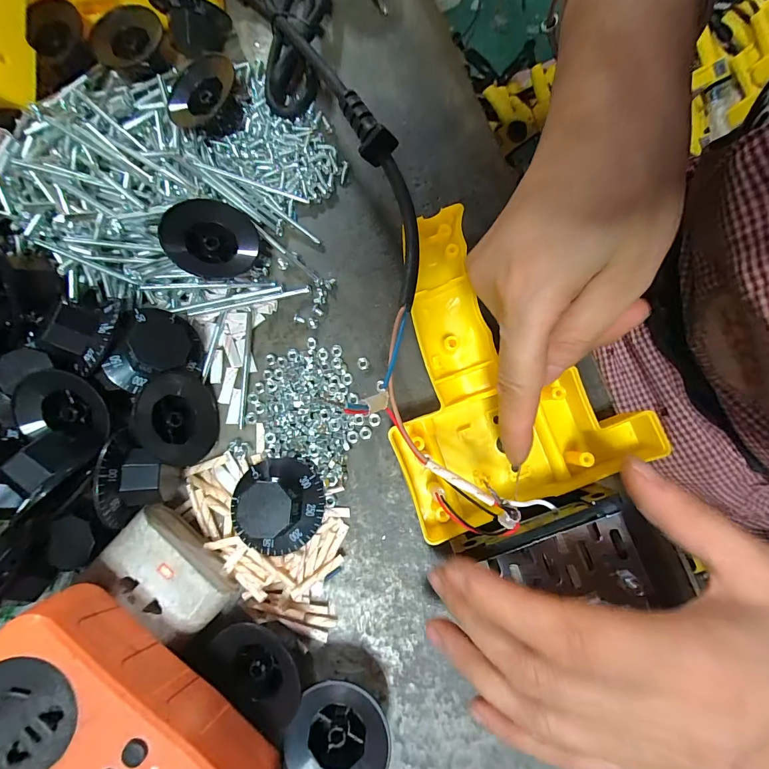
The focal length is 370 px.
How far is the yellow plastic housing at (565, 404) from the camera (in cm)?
19.6
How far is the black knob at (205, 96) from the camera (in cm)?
23.2
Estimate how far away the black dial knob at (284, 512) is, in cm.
19.0
